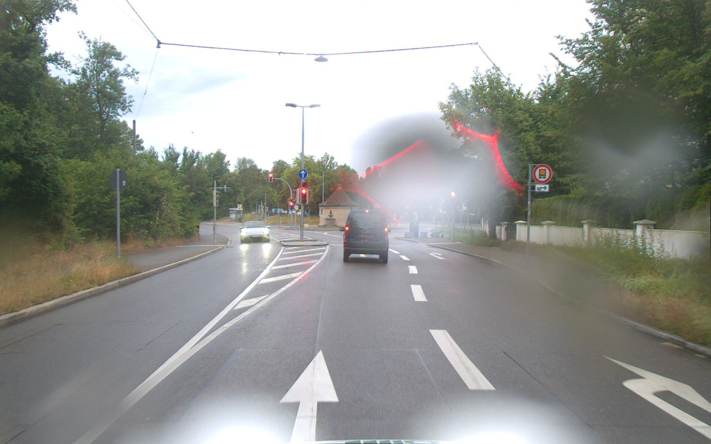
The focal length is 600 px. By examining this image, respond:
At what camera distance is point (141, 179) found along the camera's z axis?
102 ft

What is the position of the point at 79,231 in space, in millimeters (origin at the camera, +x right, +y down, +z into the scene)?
(-12599, 561, 26768)

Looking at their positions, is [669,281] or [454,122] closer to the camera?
[669,281]

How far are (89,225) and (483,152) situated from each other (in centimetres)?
2004

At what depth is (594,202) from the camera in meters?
22.8

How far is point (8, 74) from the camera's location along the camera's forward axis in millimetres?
22208

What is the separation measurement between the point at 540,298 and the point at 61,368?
29.5 feet

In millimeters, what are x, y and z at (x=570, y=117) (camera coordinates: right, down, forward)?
(7616, -3507, 21791)

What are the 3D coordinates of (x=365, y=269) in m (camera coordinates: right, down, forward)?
(0.14, 1.48, 18.35)

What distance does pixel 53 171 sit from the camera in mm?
22785

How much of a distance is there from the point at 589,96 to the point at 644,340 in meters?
14.3

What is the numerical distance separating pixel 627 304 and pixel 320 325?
4853 millimetres

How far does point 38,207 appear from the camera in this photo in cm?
2328

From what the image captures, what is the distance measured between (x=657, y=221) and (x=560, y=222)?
7482mm

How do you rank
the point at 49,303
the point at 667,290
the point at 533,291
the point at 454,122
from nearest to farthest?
the point at 667,290 → the point at 49,303 → the point at 533,291 → the point at 454,122

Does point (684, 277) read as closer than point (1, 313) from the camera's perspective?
No

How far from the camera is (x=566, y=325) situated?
8.97 meters

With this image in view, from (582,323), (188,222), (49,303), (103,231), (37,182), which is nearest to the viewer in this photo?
(582,323)

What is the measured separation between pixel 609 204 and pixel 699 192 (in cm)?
539

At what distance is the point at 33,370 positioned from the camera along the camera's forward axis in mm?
6412

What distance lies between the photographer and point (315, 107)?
37.6m

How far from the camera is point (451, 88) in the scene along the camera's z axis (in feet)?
108

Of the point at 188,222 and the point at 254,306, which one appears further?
the point at 188,222
